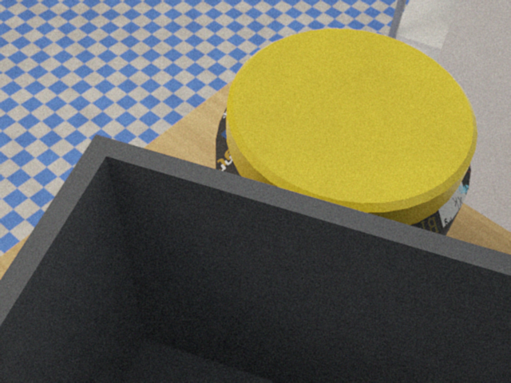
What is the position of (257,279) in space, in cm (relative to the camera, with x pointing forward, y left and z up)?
(19.7, -0.1, -2.7)

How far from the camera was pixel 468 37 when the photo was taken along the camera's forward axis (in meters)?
0.686

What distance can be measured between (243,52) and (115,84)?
35.2 centimetres

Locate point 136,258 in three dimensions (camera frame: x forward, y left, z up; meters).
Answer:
(0.212, 0.040, -0.022)

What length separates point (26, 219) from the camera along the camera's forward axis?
4.488ft

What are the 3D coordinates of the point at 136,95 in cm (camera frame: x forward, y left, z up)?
(160.5, 29.7, 24.1)

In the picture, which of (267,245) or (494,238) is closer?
(267,245)

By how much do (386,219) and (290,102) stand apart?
61 mm

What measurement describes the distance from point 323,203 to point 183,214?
0.042 meters

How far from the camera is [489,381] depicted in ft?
0.657

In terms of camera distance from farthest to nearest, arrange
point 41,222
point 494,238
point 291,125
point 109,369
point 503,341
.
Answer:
1. point 494,238
2. point 109,369
3. point 291,125
4. point 503,341
5. point 41,222

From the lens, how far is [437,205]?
19.7 centimetres

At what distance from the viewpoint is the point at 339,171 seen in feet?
0.629

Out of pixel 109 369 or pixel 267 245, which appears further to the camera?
pixel 109 369

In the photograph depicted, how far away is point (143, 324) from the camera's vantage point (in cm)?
25.5

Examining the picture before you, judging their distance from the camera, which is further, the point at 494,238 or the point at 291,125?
the point at 494,238

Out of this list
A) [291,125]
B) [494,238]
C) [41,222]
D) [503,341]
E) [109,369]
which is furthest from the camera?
[494,238]

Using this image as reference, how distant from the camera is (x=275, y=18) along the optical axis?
181.4 centimetres

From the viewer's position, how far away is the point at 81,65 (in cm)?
166.1

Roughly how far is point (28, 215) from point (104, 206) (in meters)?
1.274

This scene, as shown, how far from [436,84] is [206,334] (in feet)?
0.404

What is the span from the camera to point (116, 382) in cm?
24.4

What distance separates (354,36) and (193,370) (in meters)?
0.144
